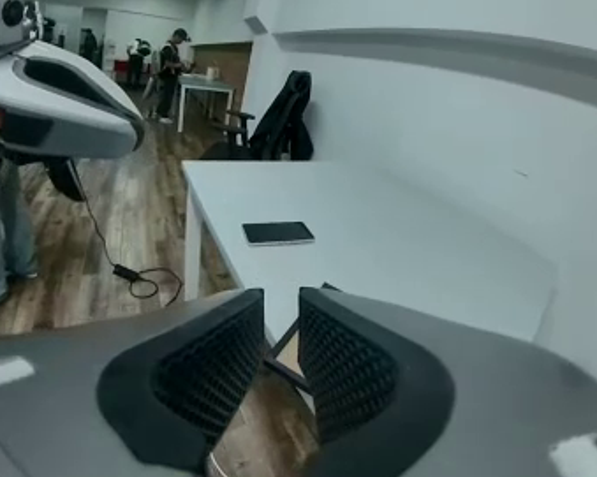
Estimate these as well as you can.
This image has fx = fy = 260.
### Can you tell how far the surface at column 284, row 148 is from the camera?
198.1 cm

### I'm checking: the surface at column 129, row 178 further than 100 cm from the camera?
Yes

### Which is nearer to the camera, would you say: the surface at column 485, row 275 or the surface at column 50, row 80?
The surface at column 50, row 80

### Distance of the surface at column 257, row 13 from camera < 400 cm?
Yes

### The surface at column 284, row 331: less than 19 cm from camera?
No

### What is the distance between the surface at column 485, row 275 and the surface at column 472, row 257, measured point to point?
8.3 cm

